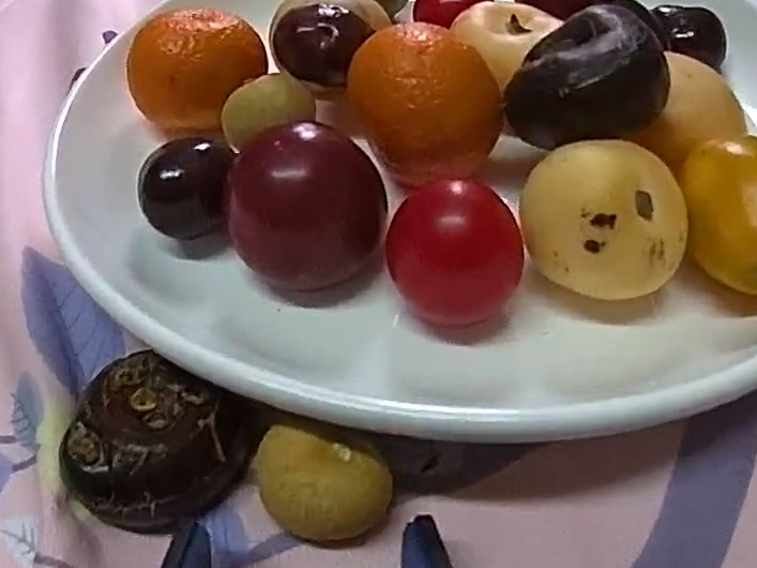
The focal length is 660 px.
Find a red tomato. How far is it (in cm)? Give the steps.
Position in the image: (455, 248)
Endpoints: (454, 179), (454, 327)
Apparent span = 327 - 179 = 148 px
Physical span ~ 3.2 cm
Depth = focal length * physical span / apparent span = 660 * 3.2 / 148 = 14.3 cm
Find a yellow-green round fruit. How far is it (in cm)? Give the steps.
Position in the image: (324, 490)
Endpoints: (253, 463), (388, 508)
Apparent span = sqrt((388 - 253)**2 + (508 - 463)**2) = 142 px
Physical span ~ 2.8 cm
Depth = focal length * physical span / apparent span = 660 * 2.8 / 142 = 13.0 cm
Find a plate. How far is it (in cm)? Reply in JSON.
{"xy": [562, 369], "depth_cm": 13.9}
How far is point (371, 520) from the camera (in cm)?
12.5
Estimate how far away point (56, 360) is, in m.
0.168
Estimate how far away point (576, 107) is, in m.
0.131
